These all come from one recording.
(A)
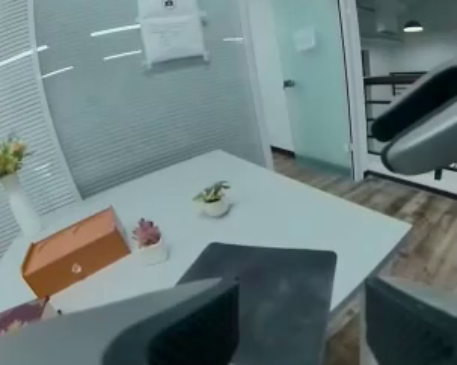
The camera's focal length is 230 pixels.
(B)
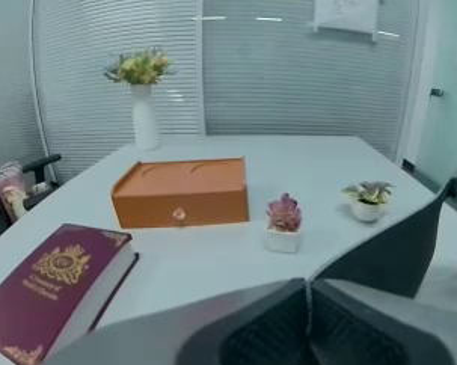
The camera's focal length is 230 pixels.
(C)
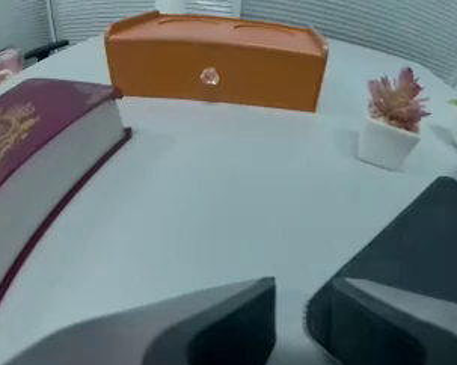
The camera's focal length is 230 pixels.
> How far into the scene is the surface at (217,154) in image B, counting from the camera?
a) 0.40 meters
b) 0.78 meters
b) 0.78 meters
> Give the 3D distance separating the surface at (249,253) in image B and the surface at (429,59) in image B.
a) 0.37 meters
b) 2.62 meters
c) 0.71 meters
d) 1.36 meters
b) 2.62 meters
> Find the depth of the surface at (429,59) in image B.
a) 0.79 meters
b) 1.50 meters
b) 1.50 meters
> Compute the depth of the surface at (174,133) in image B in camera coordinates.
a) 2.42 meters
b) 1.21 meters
b) 1.21 meters
